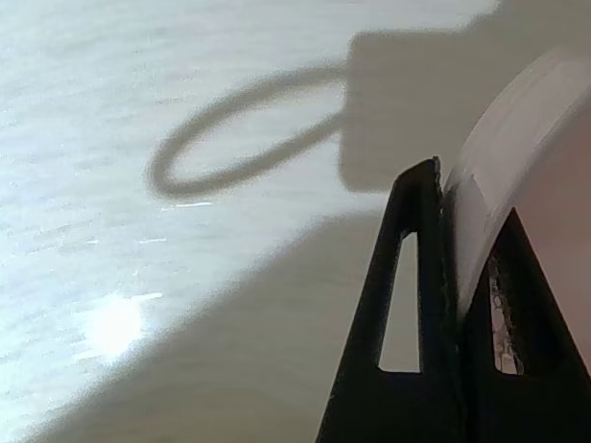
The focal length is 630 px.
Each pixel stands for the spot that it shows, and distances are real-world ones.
- So how far is the point at (243,430) from the point at (210,221)?
- 9 centimeters
- From this vantage point, how far off is the point at (210,221)?
- 27 centimeters
- From the camera, how far is the point at (26,147)?
- 26 centimeters
- What's the 3D distance the point at (26,147) to the point at (148,431)?
- 13 centimeters
